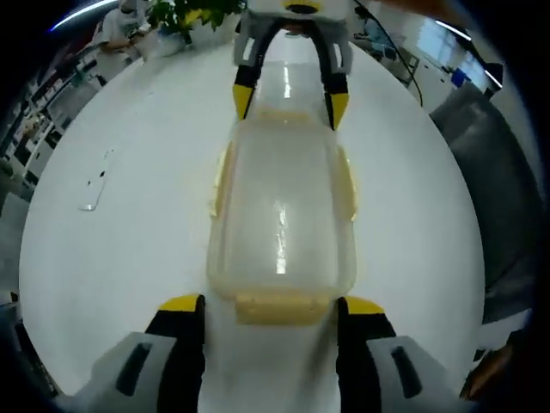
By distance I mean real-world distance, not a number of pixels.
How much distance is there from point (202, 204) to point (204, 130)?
0.334ft

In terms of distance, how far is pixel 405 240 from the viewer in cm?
13.9

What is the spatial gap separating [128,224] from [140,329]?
105mm

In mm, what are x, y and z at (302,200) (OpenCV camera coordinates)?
(24, -10, 154)

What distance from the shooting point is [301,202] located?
153mm

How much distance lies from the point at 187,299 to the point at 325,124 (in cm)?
22.2

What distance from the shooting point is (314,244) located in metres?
0.139

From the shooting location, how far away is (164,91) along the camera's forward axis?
252 mm

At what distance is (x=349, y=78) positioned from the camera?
0.866 ft

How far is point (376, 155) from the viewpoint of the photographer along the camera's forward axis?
0.587ft

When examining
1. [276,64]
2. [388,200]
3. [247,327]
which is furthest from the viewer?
[276,64]

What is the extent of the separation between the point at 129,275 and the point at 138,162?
13.8cm

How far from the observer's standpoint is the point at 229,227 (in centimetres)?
14.4

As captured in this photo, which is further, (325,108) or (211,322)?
(325,108)

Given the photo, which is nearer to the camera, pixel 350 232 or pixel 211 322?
pixel 211 322

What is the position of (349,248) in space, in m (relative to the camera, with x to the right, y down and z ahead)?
(0.062, 0.029, 0.138)

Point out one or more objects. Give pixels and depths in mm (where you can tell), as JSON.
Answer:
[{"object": "white table", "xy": [129, 224], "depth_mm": 144}, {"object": "lidded clear food container", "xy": [281, 211]}]

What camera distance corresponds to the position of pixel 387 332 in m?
0.060
